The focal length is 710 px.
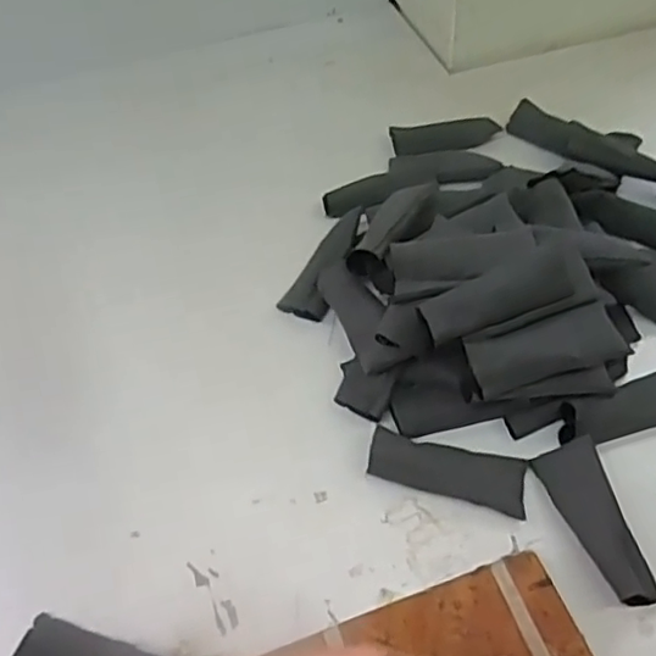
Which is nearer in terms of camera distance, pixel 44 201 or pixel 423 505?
pixel 423 505

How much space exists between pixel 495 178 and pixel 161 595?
0.457 m

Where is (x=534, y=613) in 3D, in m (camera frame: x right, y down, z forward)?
(0.122, 0.169, 0.423)

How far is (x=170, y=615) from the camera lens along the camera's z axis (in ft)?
1.447

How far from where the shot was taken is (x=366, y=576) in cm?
45.1

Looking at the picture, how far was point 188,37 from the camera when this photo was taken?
91.4 centimetres

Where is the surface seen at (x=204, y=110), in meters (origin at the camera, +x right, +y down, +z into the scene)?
(-0.138, -0.243, 0.786)

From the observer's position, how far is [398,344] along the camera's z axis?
0.488 metres

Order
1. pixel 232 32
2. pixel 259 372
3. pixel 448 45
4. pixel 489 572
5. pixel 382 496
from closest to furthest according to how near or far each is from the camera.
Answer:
pixel 489 572, pixel 382 496, pixel 259 372, pixel 448 45, pixel 232 32

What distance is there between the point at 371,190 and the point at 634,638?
417 mm

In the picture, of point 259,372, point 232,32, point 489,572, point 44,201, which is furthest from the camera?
point 232,32

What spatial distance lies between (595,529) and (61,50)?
817 mm

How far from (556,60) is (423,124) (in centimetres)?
23.4

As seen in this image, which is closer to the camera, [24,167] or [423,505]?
[423,505]

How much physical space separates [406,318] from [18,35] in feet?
2.204

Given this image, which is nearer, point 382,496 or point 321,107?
point 382,496

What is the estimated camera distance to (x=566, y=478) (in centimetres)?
47.1

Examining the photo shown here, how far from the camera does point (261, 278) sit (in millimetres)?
609

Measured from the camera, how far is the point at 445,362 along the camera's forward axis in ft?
1.671

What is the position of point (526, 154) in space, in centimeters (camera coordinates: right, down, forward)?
(19.2, -16.9, 68.9)

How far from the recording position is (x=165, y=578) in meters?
0.457

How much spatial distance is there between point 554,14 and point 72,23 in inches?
22.92

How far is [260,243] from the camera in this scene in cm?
63.2
